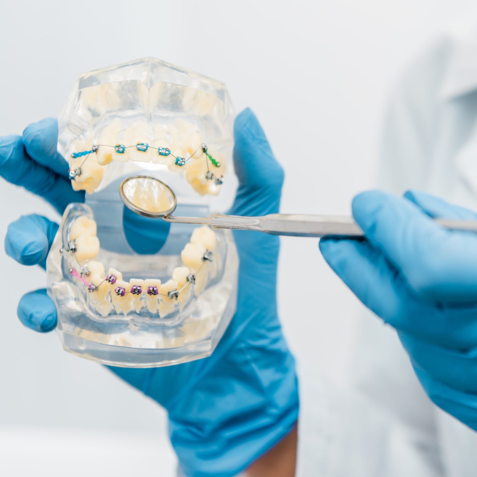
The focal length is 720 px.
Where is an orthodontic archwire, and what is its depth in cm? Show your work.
Pixel: (145, 148)
Endpoints: (72, 155), (218, 161)
Span in pixels = √((218 − 72)² + (161 − 155)²) = 146 px
Physical span ≈ 6.1 cm
Distance from the camera = focal length × physical span / span in pixels = 720 × 6.1 / 146 = 30.1 cm
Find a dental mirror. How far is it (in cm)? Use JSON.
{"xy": [279, 222], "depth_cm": 25.6}
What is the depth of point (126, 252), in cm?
33.4
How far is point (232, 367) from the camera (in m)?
0.357
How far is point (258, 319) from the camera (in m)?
0.352
